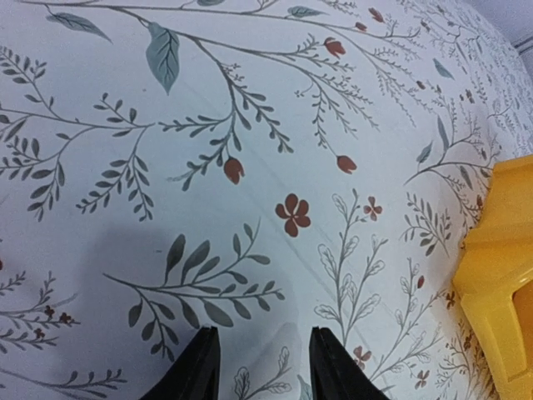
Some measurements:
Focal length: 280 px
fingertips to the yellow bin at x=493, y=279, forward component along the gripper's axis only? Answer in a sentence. Measured along the approach axis, the fingertips are short of the yellow bin at x=493, y=279 by 2.2 centimeters.
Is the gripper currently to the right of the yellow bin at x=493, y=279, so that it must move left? no
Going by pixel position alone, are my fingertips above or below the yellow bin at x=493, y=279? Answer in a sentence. In the shot, the fingertips are below the yellow bin at x=493, y=279.
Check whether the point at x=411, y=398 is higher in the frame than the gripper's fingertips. No.
